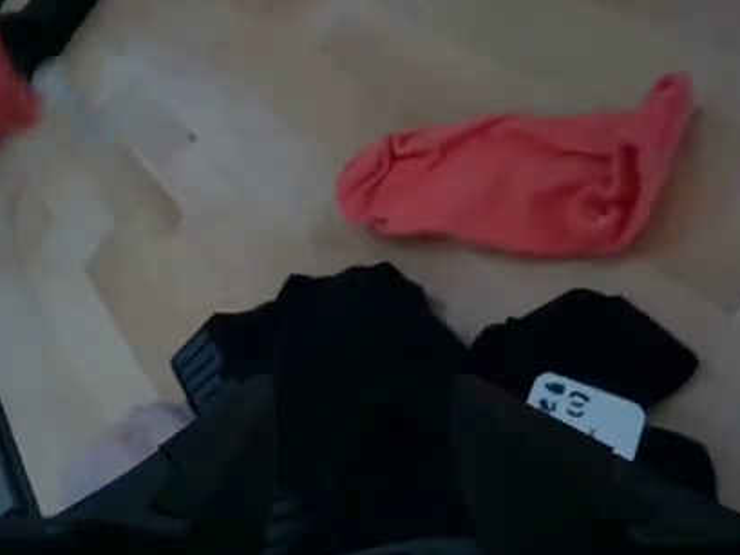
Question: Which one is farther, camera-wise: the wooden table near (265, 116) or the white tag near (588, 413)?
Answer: the wooden table

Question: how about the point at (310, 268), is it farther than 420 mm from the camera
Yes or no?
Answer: no

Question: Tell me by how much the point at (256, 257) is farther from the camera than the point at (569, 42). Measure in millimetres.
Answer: 45 mm

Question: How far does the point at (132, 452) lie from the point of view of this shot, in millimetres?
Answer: 271 mm

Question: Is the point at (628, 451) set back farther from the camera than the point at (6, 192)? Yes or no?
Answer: no

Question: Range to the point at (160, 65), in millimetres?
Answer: 445 mm

